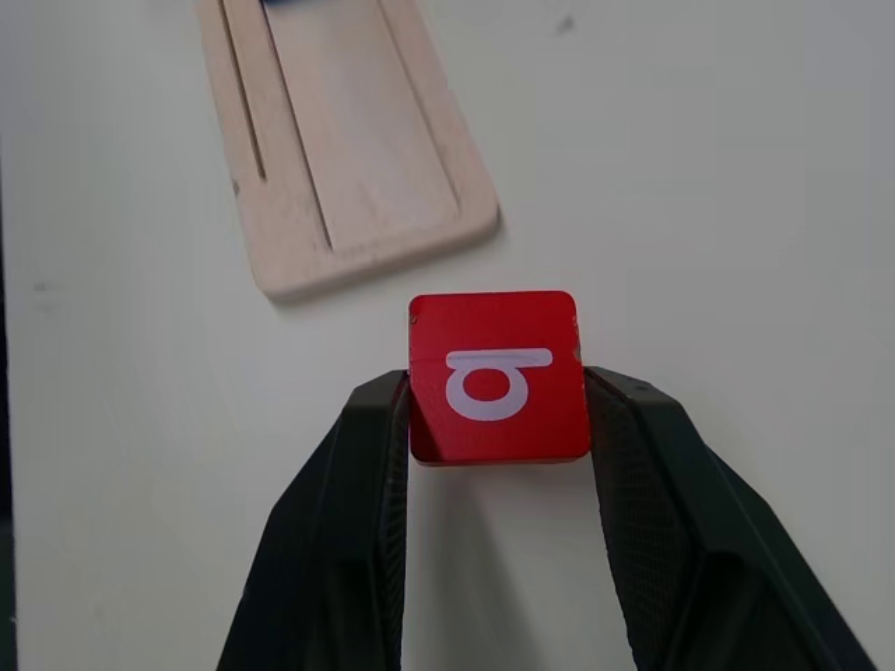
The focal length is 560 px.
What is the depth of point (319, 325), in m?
0.138
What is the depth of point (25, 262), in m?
0.147
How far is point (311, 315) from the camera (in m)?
0.139
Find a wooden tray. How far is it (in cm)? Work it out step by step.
Pixel: (358, 174)
Edges: (227, 153), (453, 100)
Size in pixels = sqrt((453 - 227)^2 + (153 - 100)^2) = 232 px
Actual size ≈ 6.4 cm
Depth = focal length * actual size / size in pixels = 560 * 6.4 / 232 = 15.4 cm
